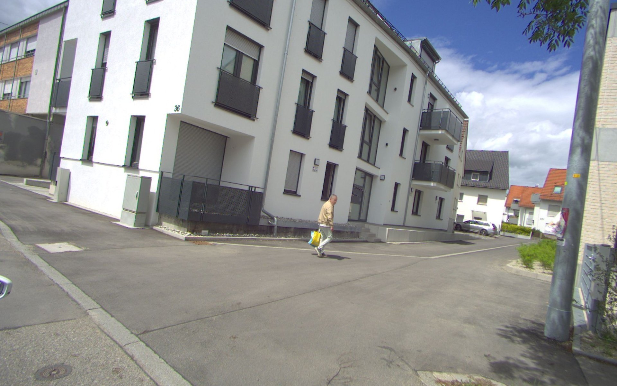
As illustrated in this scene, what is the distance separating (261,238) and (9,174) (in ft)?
56.8

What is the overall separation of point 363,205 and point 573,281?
13268 millimetres

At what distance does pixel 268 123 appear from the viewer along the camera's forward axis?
1088 centimetres

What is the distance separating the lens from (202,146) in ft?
34.5

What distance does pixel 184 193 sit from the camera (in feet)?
27.9

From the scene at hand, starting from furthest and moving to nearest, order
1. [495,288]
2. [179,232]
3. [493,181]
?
[493,181], [179,232], [495,288]

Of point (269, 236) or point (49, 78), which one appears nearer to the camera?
point (269, 236)

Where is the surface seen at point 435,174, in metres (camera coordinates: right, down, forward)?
(7.16, -1.48, 18.02)

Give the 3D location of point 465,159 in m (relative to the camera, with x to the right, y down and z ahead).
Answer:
(19.17, -4.97, 39.04)

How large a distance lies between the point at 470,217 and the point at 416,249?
110ft

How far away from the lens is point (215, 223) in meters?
9.11

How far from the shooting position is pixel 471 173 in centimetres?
4343

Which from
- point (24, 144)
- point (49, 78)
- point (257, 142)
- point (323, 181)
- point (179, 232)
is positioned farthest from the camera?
point (49, 78)

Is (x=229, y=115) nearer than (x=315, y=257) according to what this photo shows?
No

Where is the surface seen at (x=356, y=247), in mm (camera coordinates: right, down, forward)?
(1713, 1617, 11732)

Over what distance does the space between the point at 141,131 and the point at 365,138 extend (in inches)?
391

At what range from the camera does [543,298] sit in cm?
708

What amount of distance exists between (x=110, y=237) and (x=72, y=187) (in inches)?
252

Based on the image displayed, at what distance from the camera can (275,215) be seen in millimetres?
11569

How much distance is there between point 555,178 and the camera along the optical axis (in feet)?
162

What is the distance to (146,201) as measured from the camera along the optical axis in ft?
29.3

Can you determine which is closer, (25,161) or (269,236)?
(269,236)

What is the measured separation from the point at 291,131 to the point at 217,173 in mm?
3053
